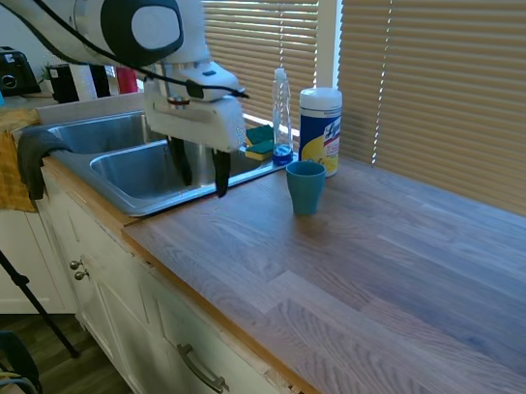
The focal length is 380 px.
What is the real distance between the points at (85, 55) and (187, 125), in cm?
16.5
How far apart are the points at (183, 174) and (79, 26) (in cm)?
28.3
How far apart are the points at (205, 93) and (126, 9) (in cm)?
13.4
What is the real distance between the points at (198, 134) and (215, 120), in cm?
4.8
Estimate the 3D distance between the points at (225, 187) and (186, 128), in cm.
11.5
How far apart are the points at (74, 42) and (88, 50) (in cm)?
1.9
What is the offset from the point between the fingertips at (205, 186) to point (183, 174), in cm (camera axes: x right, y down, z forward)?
-4.0, -2.3, 0.1
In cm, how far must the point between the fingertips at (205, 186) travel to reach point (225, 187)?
5.0
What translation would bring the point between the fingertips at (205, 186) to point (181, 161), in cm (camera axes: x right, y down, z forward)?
-4.0, -4.3, -1.2
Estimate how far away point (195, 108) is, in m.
0.57
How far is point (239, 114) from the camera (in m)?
0.56
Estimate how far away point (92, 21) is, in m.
0.43
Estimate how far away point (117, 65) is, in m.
0.48
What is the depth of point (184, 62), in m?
0.53
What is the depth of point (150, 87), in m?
0.62
